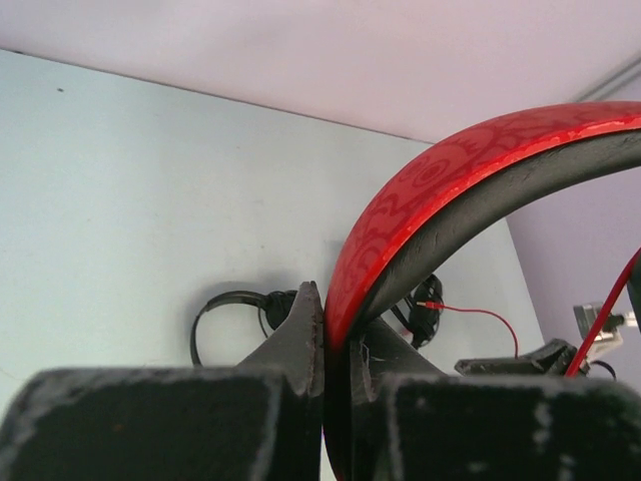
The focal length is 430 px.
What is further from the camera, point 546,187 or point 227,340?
point 227,340

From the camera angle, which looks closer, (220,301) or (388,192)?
(388,192)

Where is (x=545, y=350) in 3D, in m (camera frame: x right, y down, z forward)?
(0.246, 0.120, 0.453)

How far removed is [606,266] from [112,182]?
0.843 meters

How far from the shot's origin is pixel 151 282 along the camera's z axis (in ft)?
1.737

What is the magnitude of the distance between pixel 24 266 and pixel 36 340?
0.081 m

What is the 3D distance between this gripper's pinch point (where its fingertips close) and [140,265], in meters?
0.442

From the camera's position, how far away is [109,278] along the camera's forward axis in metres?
0.510

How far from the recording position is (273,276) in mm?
610

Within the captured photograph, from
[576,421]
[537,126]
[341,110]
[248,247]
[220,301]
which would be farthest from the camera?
[341,110]

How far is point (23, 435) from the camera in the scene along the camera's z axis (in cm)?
3.2

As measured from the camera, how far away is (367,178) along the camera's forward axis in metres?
0.774

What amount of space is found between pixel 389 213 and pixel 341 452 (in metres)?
0.053

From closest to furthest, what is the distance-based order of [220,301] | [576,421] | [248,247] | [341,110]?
1. [576,421]
2. [220,301]
3. [248,247]
4. [341,110]

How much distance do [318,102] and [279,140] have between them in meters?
0.099

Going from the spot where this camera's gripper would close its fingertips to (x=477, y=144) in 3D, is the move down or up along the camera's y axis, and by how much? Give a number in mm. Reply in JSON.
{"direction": "up", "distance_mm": 39}

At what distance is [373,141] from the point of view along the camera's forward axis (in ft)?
2.691

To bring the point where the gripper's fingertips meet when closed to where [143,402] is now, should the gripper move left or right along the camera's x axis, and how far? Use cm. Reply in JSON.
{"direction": "left", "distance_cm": 2.0}

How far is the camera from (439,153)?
0.326ft

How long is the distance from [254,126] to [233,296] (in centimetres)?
29.2

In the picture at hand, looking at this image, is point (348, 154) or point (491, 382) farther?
point (348, 154)

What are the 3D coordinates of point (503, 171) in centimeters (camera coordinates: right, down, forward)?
(3.9, -1.4, 8.8)

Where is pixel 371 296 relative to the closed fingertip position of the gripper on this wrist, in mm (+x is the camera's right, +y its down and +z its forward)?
(5, -6, -54)

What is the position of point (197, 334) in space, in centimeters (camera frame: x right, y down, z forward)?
(-14.8, 11.3, 53.1)

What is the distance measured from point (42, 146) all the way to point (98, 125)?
72mm

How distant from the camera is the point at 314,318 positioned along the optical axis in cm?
10.9

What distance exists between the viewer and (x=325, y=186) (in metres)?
0.718
